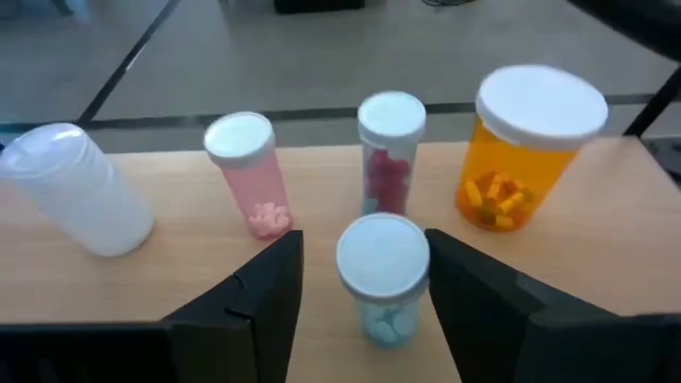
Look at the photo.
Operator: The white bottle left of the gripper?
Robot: Yes.
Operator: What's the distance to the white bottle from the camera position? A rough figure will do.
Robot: It's 6in away.
